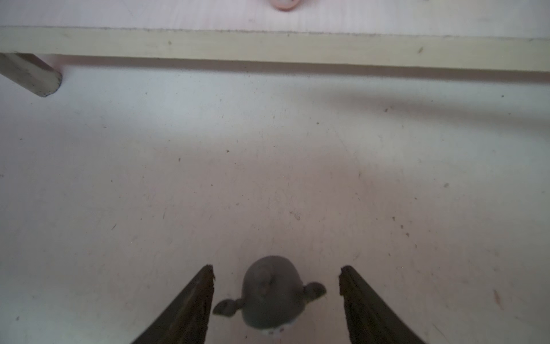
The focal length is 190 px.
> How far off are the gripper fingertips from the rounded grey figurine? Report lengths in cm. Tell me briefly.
Approximately 1.8cm.
